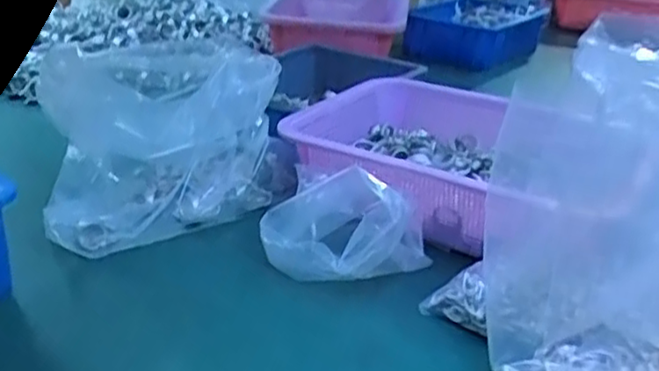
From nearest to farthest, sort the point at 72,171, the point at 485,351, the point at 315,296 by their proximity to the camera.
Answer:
the point at 485,351, the point at 315,296, the point at 72,171

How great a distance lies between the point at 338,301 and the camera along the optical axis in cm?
50.7

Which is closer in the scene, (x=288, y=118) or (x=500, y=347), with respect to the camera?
(x=500, y=347)

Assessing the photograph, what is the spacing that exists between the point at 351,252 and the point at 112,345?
181 mm

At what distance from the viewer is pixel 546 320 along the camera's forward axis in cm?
44.0

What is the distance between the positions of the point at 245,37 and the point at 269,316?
31.37 inches

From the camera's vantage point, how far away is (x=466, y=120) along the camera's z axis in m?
0.74

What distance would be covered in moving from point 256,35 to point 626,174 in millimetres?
681

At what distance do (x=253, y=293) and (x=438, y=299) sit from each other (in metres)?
0.14

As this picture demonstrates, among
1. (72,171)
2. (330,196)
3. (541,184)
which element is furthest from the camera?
(541,184)

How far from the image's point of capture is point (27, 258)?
53.4cm

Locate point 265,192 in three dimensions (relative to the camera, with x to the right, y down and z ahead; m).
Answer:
(-0.061, 0.007, 0.648)

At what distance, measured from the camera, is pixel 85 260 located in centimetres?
53.8

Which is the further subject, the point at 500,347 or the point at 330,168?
the point at 330,168

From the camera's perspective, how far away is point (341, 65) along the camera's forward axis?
0.93 metres

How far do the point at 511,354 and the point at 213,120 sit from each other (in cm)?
33.4

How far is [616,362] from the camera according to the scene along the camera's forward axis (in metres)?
0.41

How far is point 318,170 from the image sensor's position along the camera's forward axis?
0.59m

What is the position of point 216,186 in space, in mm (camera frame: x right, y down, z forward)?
(-107, 1, 635)

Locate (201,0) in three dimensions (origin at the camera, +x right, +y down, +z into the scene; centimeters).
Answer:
(-23.7, -34.2, 124.6)

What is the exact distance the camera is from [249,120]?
2.081 ft

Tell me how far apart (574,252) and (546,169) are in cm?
36.5

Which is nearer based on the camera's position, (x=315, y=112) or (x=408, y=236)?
(x=408, y=236)
